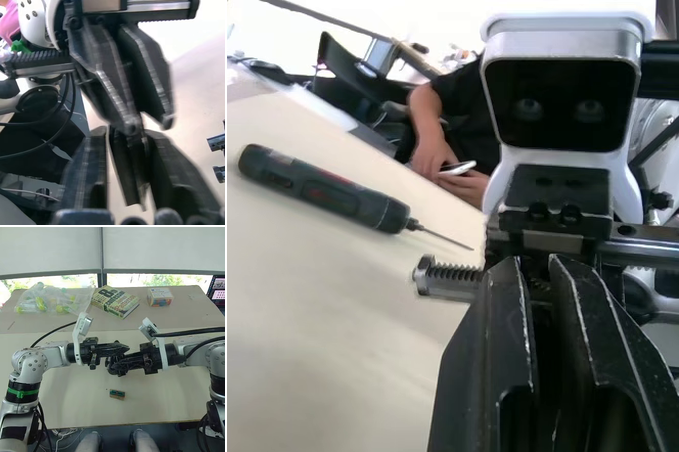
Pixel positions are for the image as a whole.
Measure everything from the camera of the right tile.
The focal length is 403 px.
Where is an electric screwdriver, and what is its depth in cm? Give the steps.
Pixel: (319, 192)
Opposite edges: (349, 218), (362, 187)
Span in the image = sqrt((362 - 349)**2 + (218 - 187)**2) = 34 px
Real span ~ 3.6 cm
Distance = focal length * real span / span in the image = 403 * 3.6 / 34 = 42.7 cm
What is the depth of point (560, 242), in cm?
12.5
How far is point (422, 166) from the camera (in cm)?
87.4
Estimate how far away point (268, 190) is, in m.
0.385
